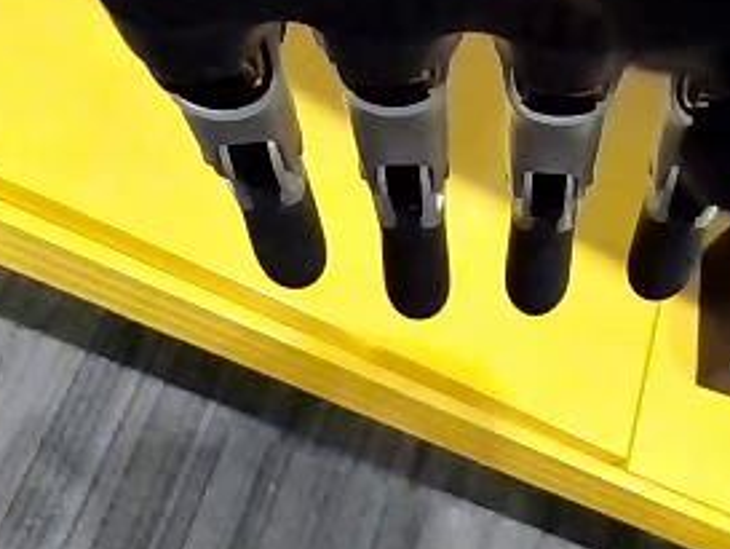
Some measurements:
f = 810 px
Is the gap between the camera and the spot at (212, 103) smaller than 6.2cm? No.
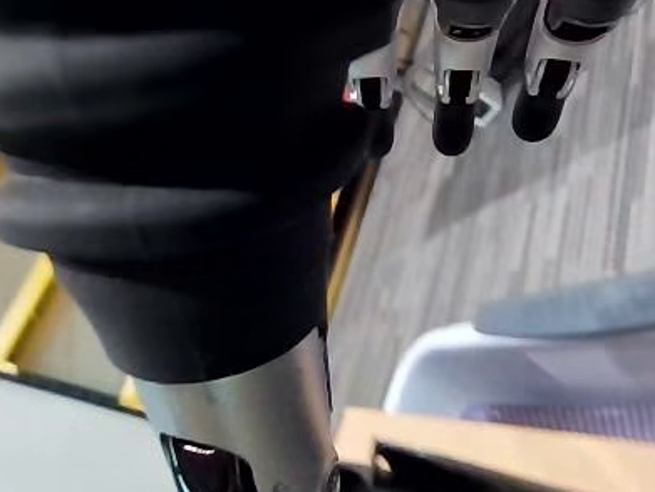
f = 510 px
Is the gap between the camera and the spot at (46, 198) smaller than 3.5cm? No.
